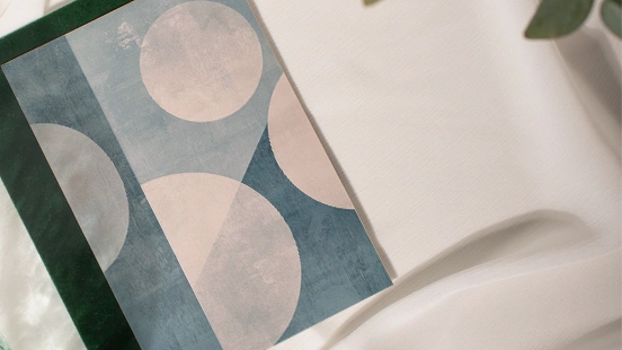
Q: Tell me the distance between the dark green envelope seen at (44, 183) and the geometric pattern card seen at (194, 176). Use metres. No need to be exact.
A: 0.06 meters
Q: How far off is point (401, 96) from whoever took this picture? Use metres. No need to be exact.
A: 0.45 meters
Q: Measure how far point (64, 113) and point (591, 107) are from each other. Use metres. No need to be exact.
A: 0.21 meters
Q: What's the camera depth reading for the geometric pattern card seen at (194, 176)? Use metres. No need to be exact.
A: 0.45 meters
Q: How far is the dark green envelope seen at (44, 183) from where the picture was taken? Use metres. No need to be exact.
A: 0.45 meters
